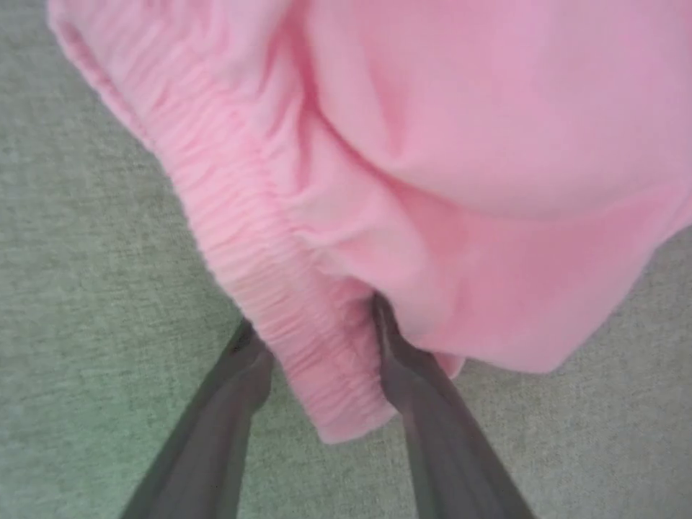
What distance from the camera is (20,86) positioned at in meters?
0.082

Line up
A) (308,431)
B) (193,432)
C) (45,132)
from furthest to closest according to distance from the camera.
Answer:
1. (308,431)
2. (45,132)
3. (193,432)

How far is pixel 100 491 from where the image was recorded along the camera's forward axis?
3.53 inches

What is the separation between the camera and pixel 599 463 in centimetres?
13.5

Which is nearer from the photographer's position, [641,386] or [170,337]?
[170,337]

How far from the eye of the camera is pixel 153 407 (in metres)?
0.092

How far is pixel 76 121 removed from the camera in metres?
0.085

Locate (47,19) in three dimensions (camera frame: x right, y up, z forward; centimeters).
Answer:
(-7.3, 5.9, 8.3)

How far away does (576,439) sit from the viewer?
5.19 inches

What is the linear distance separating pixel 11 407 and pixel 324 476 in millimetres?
88

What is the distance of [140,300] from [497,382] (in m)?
0.114

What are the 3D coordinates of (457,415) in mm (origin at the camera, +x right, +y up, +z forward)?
(21, -30, 67)

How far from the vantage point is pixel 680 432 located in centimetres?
14.5

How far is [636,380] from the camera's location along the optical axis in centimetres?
13.6

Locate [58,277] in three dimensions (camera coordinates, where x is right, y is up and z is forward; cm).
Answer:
(-7.1, -0.4, 8.5)

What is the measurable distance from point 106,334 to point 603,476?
0.187 m

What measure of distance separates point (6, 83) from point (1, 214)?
0.103 feet

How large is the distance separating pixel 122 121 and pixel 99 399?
7.1 centimetres

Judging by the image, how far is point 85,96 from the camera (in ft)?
0.280

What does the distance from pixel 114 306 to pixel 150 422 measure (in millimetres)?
33

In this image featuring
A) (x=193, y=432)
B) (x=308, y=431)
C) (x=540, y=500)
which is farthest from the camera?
(x=540, y=500)

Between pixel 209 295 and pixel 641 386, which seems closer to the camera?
pixel 209 295

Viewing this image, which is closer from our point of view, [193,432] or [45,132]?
[193,432]
